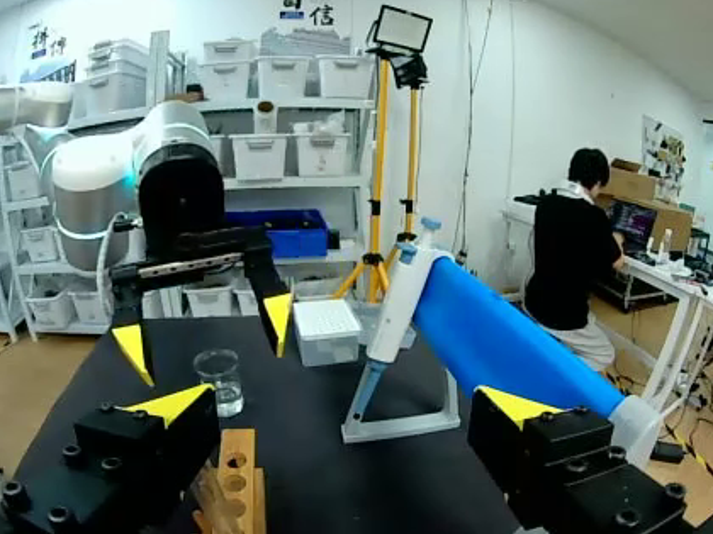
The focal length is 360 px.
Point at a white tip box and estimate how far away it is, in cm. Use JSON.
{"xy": [326, 328], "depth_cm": 60.6}
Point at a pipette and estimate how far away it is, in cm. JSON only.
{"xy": [401, 302], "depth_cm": 32.2}
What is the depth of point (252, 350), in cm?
64.2
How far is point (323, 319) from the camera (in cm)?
63.4
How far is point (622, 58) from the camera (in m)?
2.419
